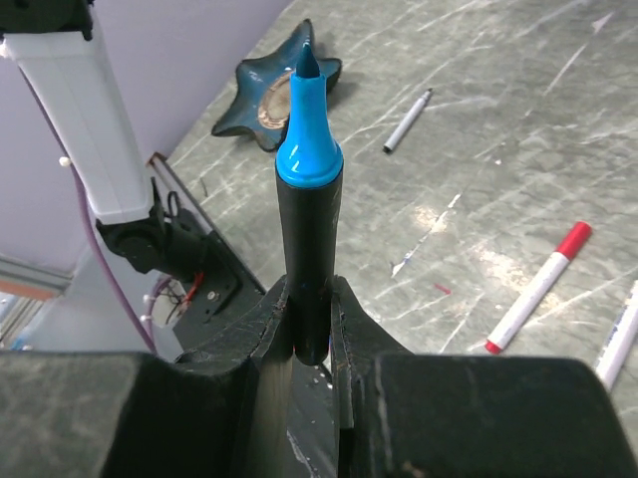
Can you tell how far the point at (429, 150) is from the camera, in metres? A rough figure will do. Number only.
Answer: 0.41
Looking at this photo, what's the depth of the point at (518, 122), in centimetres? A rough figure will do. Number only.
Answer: 37
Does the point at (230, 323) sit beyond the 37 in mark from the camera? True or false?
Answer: false
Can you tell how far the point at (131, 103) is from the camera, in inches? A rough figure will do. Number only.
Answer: 26
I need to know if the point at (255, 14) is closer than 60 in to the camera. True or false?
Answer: true
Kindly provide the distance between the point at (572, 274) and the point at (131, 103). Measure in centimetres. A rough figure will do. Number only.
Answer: 68
